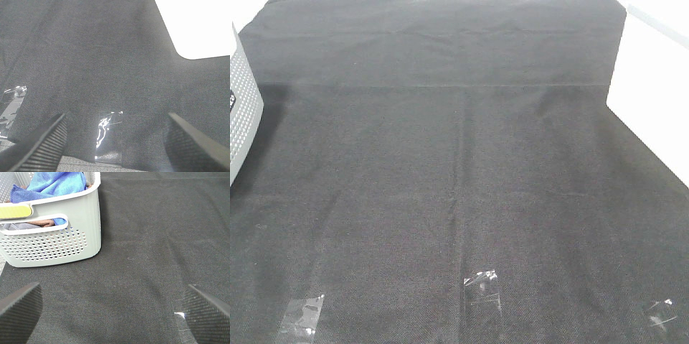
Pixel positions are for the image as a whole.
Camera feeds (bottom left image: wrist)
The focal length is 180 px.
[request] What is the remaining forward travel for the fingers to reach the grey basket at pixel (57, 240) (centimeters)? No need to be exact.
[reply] 25 centimeters
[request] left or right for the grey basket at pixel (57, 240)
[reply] left
